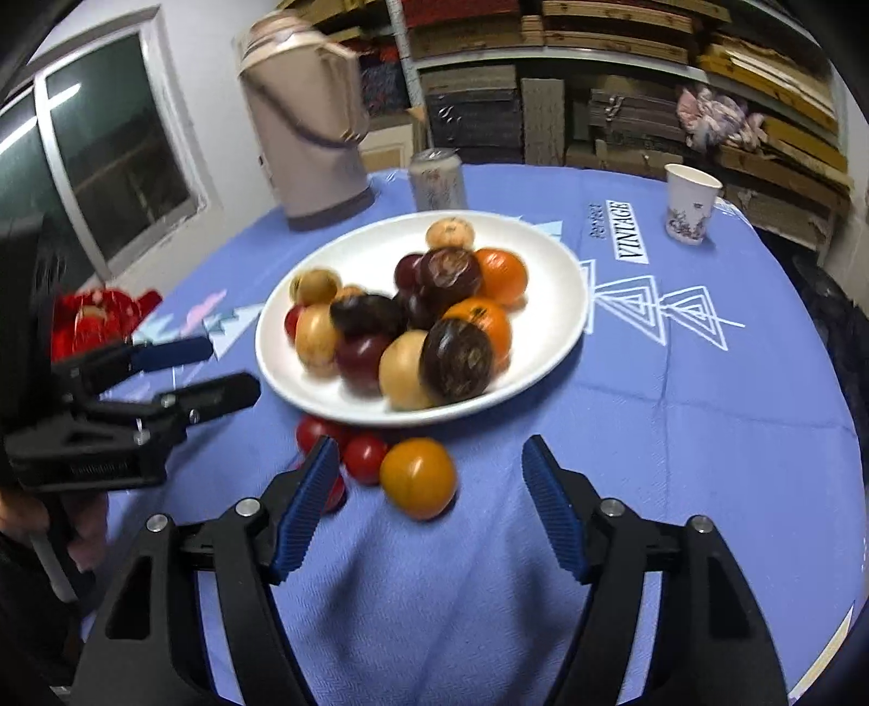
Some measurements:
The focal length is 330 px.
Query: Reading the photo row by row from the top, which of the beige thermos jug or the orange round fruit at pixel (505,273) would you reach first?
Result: the beige thermos jug
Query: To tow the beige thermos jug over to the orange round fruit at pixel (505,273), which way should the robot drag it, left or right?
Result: right
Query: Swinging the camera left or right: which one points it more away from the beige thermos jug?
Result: right
